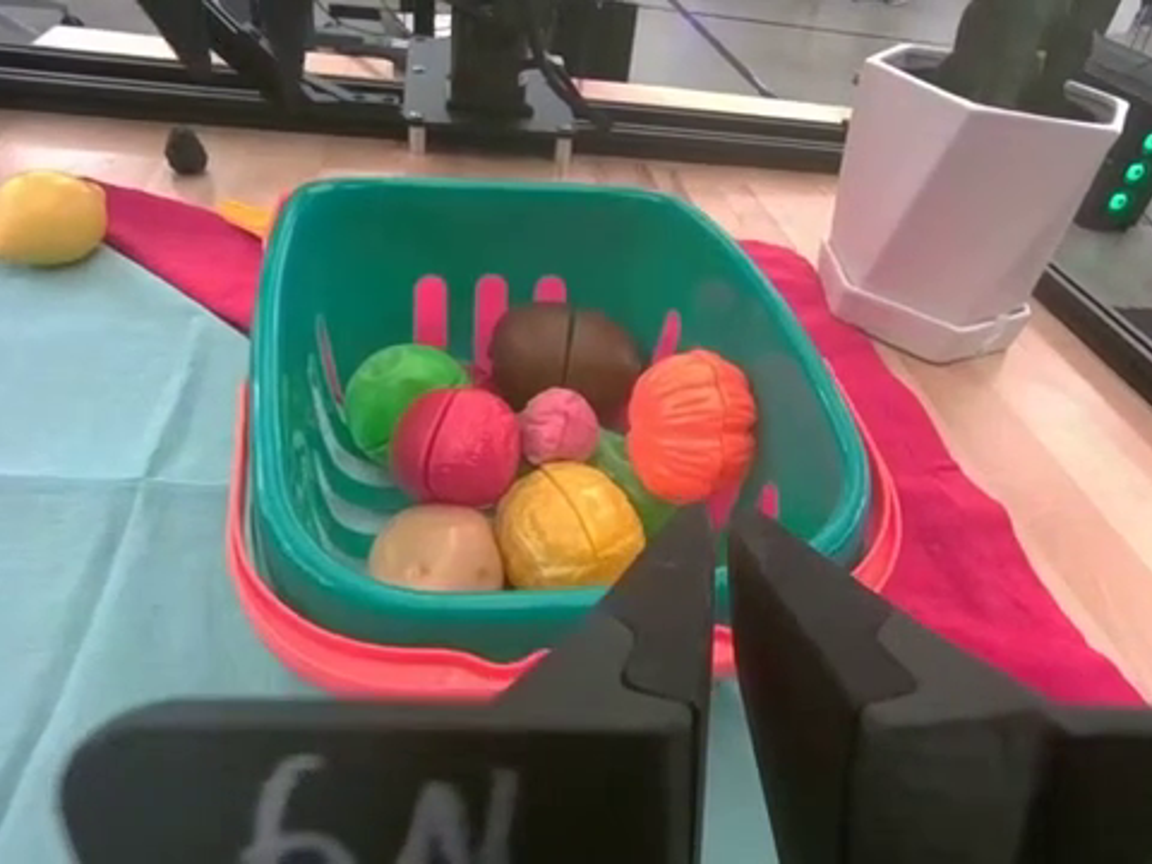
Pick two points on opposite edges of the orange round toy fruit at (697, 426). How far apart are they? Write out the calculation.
True size ≈ 4.2 cm
Opposite edges: (630, 426), (752, 426)
Size in pixels = 752 - 630 = 122 px
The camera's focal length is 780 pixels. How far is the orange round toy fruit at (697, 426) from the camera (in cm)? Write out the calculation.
Distance = focal length * true size / size in pixels = 780 * 4.2 / 122 = 26.9 cm
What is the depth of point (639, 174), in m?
0.599
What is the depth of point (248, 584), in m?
0.161
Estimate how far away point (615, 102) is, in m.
0.666
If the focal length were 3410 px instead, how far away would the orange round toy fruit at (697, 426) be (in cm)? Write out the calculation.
Distance = focal length * true size / size in pixels = 3410 * 4.2 / 122 = 117.4 cm
